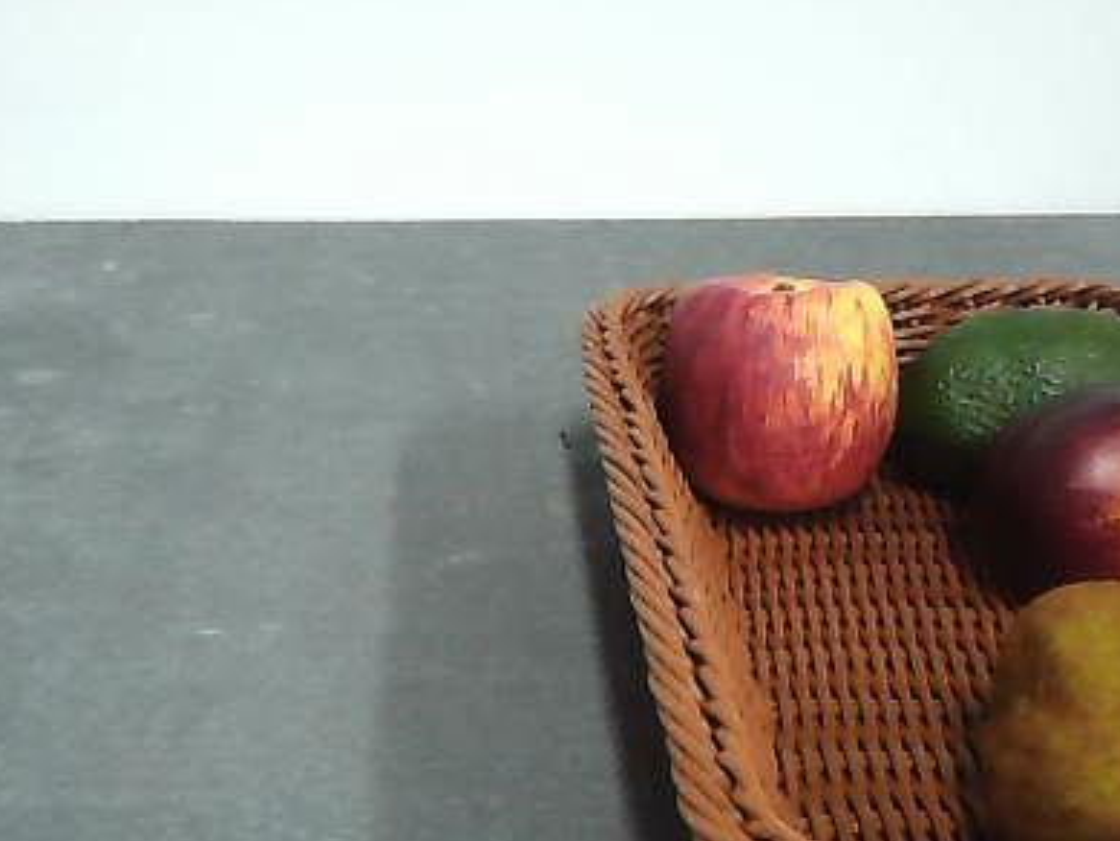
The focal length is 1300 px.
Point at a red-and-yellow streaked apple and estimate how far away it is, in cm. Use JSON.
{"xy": [778, 378], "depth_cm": 36.8}
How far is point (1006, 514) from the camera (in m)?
0.355
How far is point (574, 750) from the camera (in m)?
0.328
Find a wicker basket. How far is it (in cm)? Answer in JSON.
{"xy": [819, 646], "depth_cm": 34.8}
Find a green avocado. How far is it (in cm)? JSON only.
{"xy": [997, 364], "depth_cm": 38.8}
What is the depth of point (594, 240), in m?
0.683
